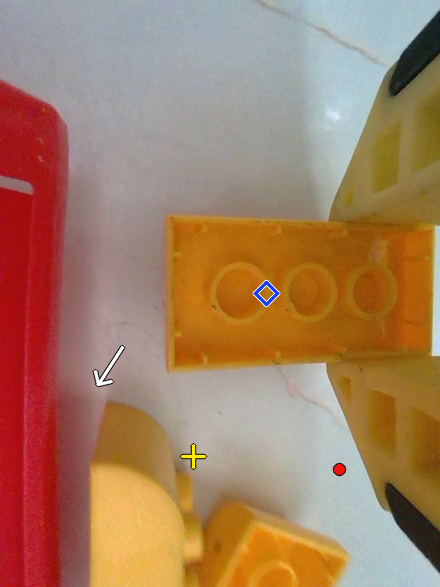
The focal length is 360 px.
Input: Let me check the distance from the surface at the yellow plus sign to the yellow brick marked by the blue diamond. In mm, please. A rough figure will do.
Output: 58 millimeters
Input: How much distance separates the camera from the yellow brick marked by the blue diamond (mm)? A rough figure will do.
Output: 81 millimeters
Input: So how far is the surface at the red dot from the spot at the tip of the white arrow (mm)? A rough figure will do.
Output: 82 millimeters
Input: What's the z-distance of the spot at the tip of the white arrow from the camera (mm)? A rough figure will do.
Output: 100 millimeters
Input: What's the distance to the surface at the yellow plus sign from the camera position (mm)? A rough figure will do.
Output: 107 millimeters
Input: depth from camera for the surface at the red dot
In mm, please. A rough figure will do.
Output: 118 millimeters
